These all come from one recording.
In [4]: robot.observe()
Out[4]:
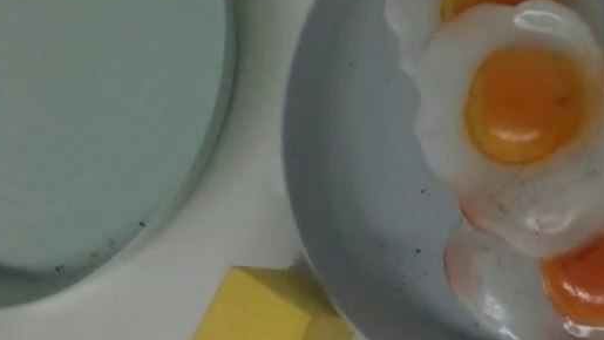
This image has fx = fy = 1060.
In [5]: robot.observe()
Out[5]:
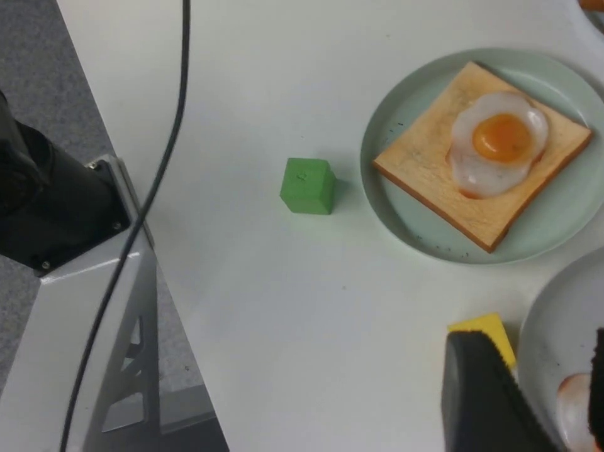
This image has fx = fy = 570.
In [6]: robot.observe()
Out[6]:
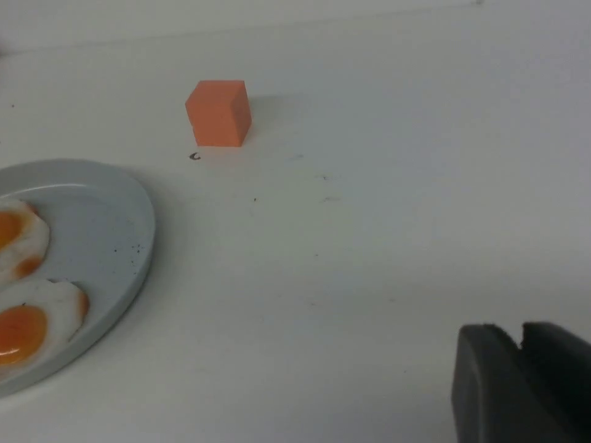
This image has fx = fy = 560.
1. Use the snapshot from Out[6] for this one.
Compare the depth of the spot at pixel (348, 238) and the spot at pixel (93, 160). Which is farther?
the spot at pixel (93, 160)
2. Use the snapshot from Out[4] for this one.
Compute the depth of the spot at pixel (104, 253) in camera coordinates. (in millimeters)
419 mm
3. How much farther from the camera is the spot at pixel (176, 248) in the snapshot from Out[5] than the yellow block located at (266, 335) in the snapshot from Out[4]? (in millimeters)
160 mm
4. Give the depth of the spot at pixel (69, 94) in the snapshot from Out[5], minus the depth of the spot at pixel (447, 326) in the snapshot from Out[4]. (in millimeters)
1317 mm
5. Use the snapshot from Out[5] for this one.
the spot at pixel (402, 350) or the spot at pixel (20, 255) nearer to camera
the spot at pixel (402, 350)
